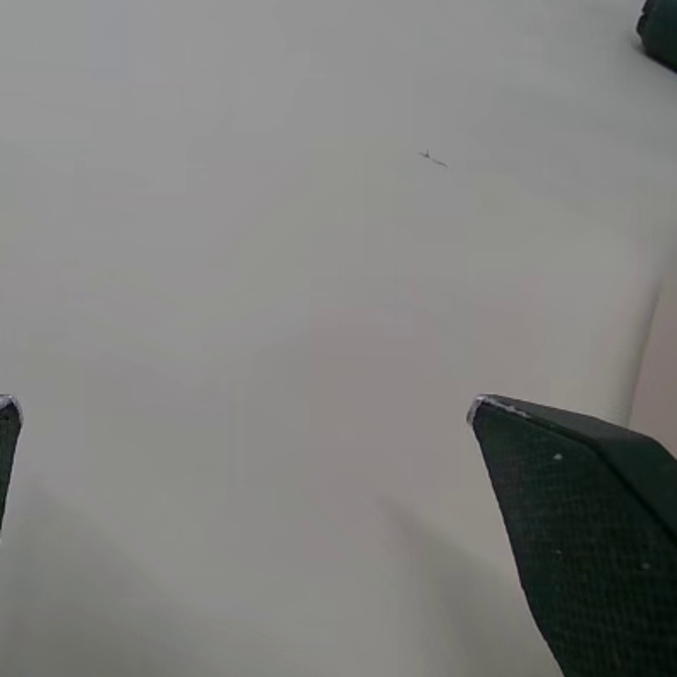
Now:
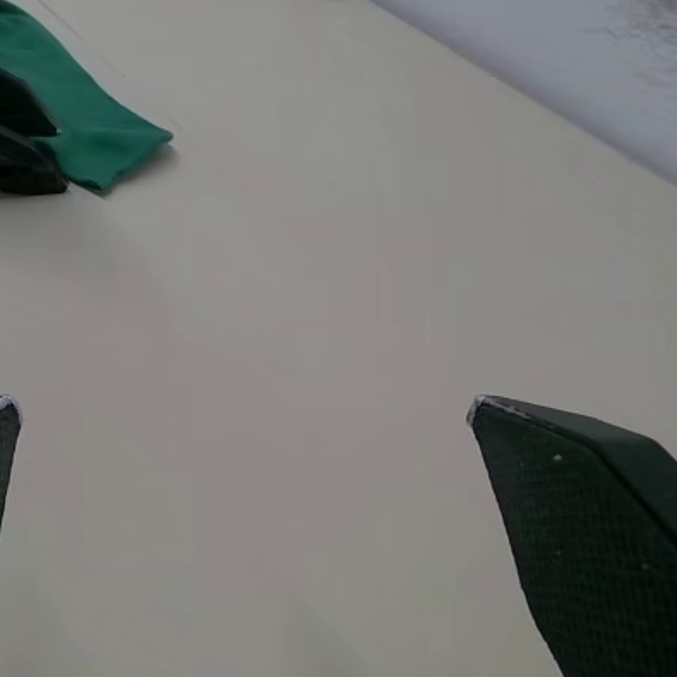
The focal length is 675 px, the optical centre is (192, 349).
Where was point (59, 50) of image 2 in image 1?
out of view
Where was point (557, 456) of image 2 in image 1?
on the gripper
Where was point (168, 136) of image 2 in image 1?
out of view
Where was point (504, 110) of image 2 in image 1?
out of view
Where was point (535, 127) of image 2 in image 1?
out of view
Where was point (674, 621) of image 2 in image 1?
on the gripper
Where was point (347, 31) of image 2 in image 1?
out of view
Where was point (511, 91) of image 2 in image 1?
out of view
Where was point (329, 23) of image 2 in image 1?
out of view
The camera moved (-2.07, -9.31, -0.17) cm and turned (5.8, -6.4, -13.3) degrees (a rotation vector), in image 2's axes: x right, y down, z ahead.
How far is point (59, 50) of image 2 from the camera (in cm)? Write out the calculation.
Match in image 1: out of view, so can't triangulate
Depth by eye ≈ 43.1 cm
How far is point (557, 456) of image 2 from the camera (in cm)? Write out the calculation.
Match in image 1: it moves with the camera, so can't triangulate
Depth by eye ≈ 8.0 cm
